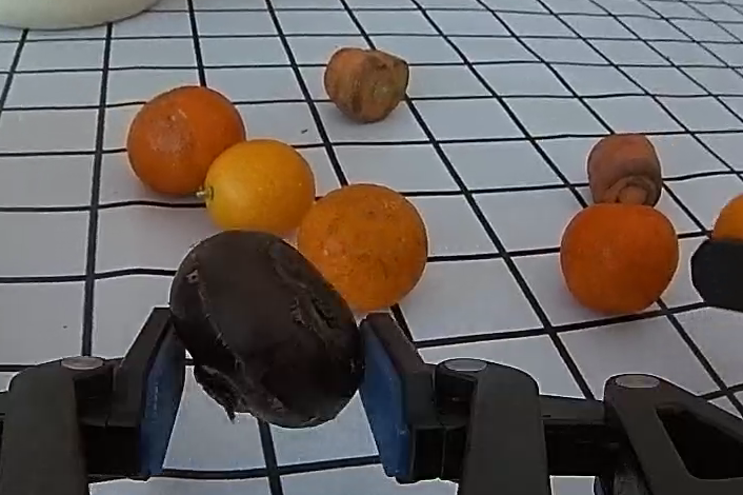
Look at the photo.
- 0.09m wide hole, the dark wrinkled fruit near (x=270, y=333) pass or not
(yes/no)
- Yes.
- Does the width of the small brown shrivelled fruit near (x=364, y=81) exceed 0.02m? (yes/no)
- Yes.
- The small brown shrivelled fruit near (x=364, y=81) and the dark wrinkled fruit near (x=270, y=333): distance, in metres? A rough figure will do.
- 0.21m.
